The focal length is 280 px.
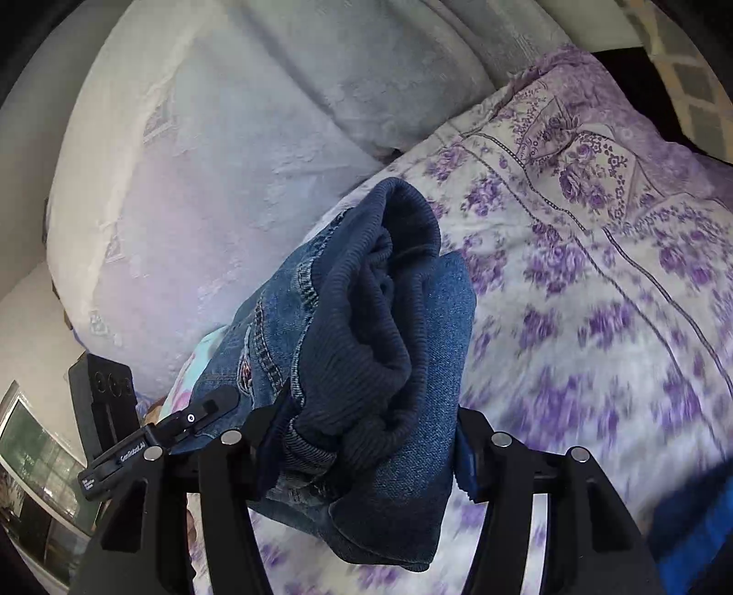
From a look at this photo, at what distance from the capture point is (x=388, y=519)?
77mm

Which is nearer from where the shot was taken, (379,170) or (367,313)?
(367,313)

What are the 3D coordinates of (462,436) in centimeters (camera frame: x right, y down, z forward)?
(3.1, 4.2, 8.4)

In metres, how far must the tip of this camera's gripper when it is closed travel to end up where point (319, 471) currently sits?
0.050

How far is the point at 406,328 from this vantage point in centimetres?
10.6

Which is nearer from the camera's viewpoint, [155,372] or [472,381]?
[472,381]

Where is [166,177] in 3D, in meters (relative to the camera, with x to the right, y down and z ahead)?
(-0.473, -0.316, 0.479)

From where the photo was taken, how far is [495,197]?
27.8 cm

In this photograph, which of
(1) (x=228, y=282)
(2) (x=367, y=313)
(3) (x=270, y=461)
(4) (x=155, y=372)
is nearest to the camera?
(3) (x=270, y=461)

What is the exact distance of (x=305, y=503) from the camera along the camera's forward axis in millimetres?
94

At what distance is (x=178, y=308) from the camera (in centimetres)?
71.3

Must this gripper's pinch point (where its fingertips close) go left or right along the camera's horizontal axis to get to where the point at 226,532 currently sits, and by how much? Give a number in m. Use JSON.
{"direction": "left", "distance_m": 0.031}

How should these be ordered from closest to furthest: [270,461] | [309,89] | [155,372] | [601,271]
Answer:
[270,461] → [601,271] → [309,89] → [155,372]

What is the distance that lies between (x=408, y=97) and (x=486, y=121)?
12.6 cm

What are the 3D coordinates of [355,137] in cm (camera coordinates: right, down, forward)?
(-2.1, -28.0, 39.0)

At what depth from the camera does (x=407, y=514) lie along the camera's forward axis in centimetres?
7.8

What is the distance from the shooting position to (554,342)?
0.206 metres

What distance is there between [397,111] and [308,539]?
0.582 metres

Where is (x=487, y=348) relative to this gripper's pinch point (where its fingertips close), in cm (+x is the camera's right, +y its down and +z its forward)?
(11.7, -0.1, 12.9)

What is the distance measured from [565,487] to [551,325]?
20.6 centimetres

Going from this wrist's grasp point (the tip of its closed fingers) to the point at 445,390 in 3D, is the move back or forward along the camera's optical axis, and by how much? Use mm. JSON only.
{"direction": "back", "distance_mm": 31}

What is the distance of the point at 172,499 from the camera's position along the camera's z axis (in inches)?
1.99

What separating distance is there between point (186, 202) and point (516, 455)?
0.708 m

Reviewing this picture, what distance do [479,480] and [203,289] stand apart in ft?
2.542

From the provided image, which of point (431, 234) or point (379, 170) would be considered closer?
point (431, 234)

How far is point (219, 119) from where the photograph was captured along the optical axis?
0.378m

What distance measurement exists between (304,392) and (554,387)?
0.193m
